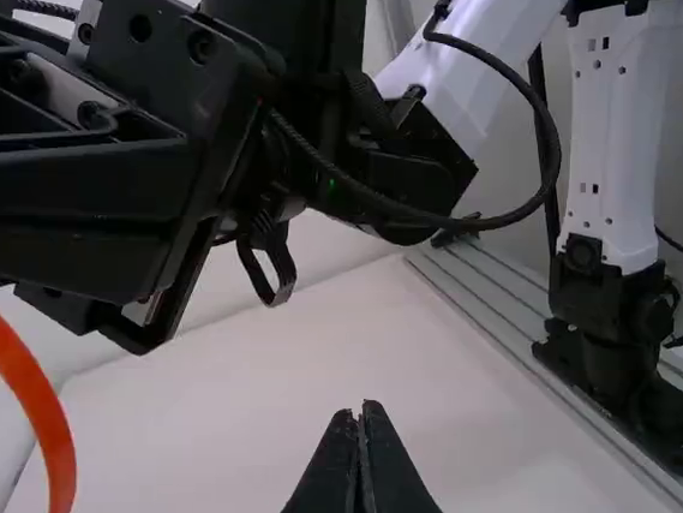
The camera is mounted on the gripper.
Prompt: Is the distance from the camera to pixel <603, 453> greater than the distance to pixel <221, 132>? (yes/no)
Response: Yes.

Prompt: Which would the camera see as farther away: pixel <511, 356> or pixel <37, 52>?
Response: Pixel <511, 356>.

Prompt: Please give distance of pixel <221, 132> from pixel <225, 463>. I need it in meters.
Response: Roughly 0.550 m.

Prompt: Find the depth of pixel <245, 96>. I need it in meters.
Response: Roughly 0.117 m.

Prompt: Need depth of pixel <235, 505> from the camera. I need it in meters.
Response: Roughly 0.512 m.

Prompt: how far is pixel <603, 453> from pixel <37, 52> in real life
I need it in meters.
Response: Roughly 0.516 m.

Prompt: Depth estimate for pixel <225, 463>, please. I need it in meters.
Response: Roughly 0.575 m.

